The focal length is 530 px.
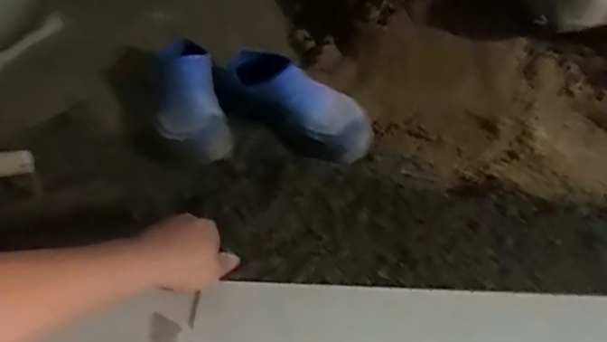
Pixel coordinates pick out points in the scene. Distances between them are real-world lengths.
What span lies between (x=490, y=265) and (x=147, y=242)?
39.2 centimetres

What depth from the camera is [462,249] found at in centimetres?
63.4

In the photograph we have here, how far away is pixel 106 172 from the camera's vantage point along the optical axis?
0.768m

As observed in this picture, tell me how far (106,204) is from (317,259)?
307mm

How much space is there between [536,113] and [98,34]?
3.254 ft

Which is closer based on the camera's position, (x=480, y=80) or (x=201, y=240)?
(x=201, y=240)

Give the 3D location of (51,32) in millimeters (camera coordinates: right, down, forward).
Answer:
(-529, -290, 1117)

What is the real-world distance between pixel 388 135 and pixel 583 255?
33.6 centimetres

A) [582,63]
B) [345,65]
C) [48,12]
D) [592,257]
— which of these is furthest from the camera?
[48,12]

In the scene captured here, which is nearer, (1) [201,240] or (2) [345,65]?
(1) [201,240]

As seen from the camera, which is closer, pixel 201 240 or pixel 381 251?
pixel 201 240

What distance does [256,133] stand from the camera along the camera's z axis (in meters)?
0.795

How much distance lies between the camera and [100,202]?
0.740 m

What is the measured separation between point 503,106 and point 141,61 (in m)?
0.625

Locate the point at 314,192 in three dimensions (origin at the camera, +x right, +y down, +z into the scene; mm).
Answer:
(15, 28, 702)

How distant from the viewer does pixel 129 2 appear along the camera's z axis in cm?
127.5

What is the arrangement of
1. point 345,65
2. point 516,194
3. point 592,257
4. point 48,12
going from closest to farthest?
point 592,257 < point 516,194 < point 345,65 < point 48,12

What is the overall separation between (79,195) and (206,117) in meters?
0.212

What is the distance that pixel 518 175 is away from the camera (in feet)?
2.585

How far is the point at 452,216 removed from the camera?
0.654 metres

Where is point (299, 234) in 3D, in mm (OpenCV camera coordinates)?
(-5, 77, 649)

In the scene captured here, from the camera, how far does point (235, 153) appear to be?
2.561ft

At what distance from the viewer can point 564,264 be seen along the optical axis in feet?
2.049
